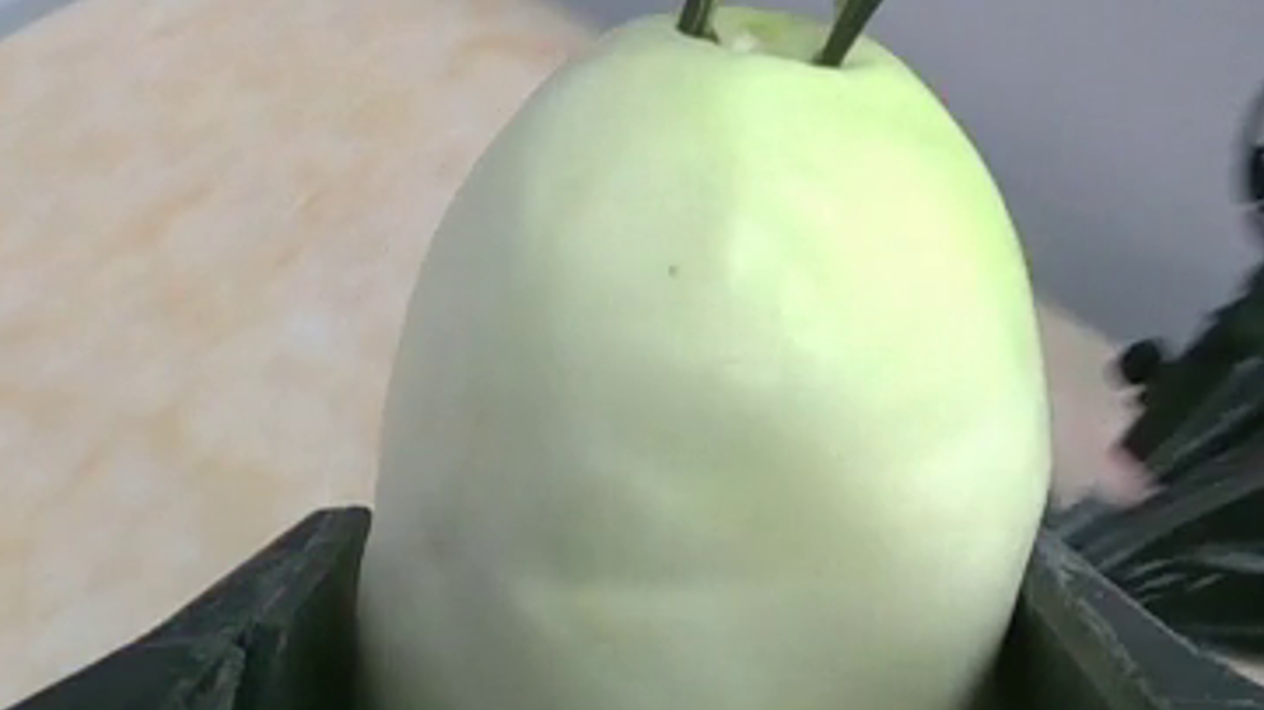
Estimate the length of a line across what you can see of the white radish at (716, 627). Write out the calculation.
True size ≈ 4.9 cm
Edge pixels: (361, 575), (985, 668)
Size in the image = sqrt((985 - 361)^2 + (668 - 575)^2) = 631 px
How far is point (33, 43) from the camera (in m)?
0.731
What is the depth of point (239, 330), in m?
0.649
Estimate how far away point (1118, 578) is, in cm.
30.3
